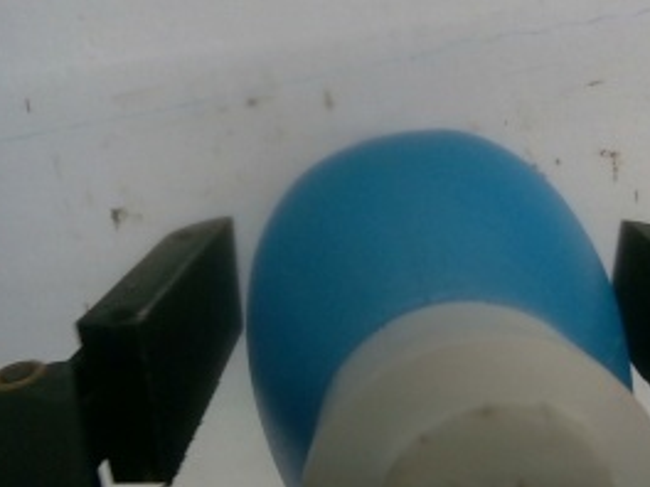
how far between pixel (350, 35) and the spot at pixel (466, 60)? 1.9 inches
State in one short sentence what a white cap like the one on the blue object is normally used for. It is normally used to close a container and keep its contents in.
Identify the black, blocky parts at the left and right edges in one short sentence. They are the jaws of a gripper.
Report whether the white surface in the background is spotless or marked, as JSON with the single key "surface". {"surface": "marked"}
